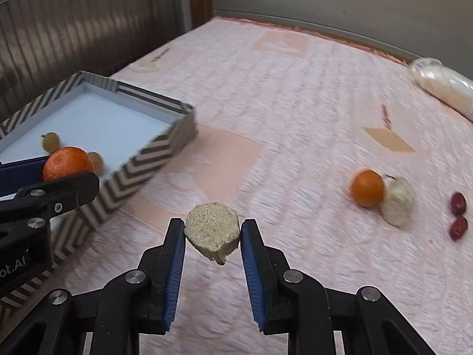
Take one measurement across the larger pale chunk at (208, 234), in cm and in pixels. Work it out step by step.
Actual span ≈ 2.5 cm
Edges: (197, 250), (229, 207)
Apparent span = sqrt((229 - 197)^2 + (250 - 207)^2) = 54 px
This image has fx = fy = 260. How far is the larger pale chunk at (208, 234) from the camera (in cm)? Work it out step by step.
Distance from the camera = focal length * actual span / apparent span = 260 * 2.5 / 54 = 12.0 cm
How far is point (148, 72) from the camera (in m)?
0.399
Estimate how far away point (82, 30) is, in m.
0.450
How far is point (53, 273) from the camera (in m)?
0.170
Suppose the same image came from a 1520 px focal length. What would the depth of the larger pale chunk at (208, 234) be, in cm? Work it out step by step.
Distance from the camera = focal length * actual span / apparent span = 1520 * 2.5 / 54 = 70.4 cm
